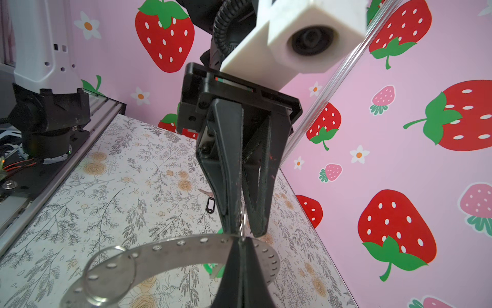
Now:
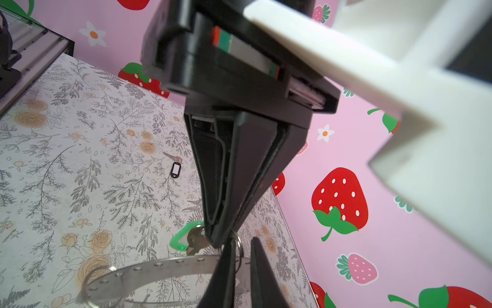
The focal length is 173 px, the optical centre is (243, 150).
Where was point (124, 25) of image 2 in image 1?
[164, 85]
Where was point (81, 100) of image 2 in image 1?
[131, 149]
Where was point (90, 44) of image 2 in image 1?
[137, 104]
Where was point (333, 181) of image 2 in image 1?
[380, 206]
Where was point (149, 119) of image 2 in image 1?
[185, 159]
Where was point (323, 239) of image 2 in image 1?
[382, 279]
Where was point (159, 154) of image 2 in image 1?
[195, 191]
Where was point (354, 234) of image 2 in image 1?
[422, 270]
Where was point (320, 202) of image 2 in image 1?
[369, 232]
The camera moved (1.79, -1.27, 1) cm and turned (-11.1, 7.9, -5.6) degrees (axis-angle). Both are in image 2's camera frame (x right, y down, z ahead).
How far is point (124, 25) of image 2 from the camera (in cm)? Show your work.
Match in image 1: (164, 85)
Lens distortion: small, but non-square pixels can throw off triangulation
Depth by eye ≈ 51.3 cm
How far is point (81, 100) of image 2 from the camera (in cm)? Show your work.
Match in image 1: (131, 149)
Lens distortion: small
With the camera's turn undone = (131, 149) rotated by (11.1, -7.9, 5.6) degrees = (92, 99)
Disparity in x = 92 − 81 = 11 px
Pixels from centre = 92 − 243 = -151 px
Depth = (focal length × move right − pixels from centre × move ahead) ÷ disparity = (173 × 1.79 − (-151) × 1) ÷ 11 = (309.67 − (-151)) ÷ 11 = 460.67 ÷ 11 = 41.9 cm
